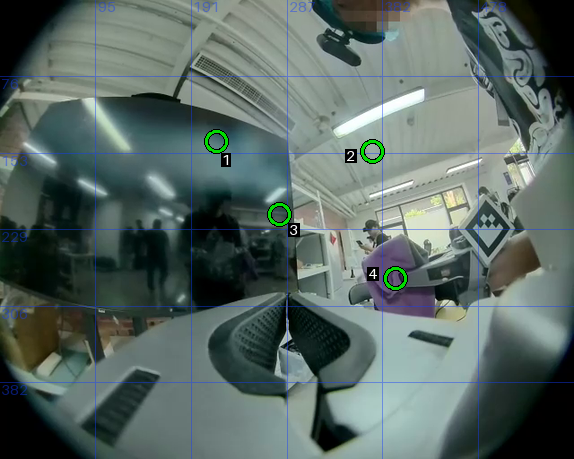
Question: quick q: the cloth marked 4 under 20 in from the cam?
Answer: yes

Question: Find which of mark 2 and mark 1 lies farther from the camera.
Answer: mark 2

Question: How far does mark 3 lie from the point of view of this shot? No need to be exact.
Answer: 22 in

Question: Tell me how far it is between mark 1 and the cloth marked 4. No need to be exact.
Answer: 26 in

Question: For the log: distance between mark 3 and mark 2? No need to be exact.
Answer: 117 in

